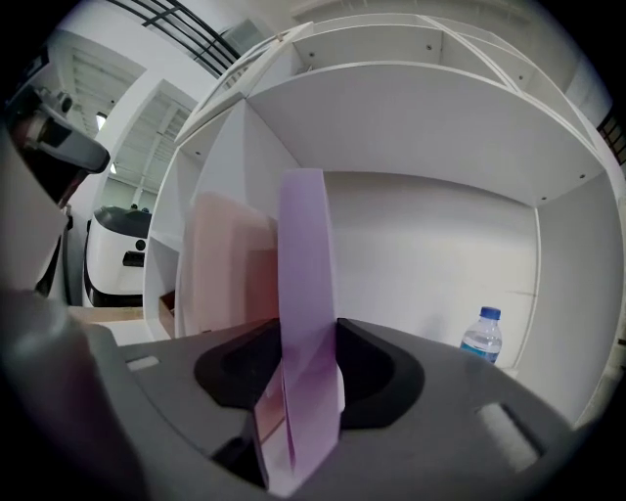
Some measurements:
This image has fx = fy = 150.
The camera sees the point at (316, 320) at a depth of 4 inches.
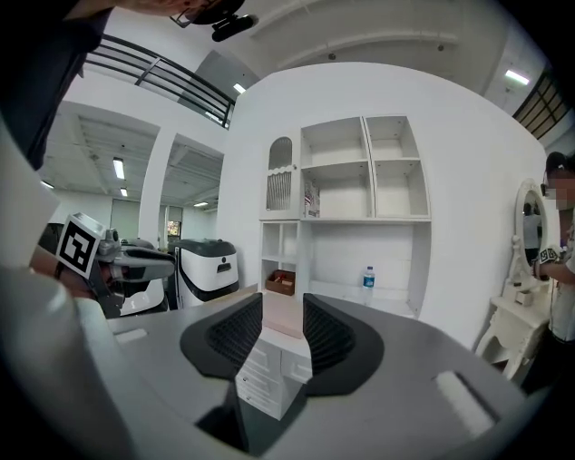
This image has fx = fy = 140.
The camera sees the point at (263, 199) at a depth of 36 inches.
